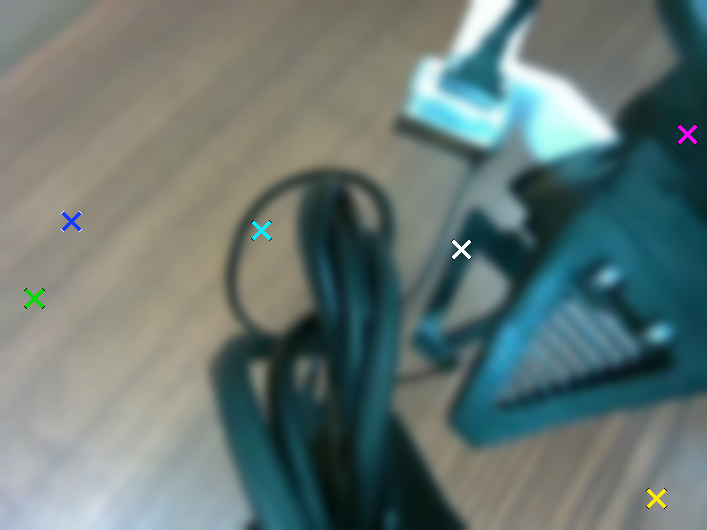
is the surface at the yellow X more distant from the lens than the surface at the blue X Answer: No.
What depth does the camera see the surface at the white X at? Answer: ~9.3 in.
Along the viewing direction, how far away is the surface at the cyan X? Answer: ~15.0 in.
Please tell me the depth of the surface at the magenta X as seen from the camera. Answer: ~6.1 in.
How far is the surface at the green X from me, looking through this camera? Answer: ~14.6 in.
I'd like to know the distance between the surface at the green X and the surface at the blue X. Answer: ~2.7 in.
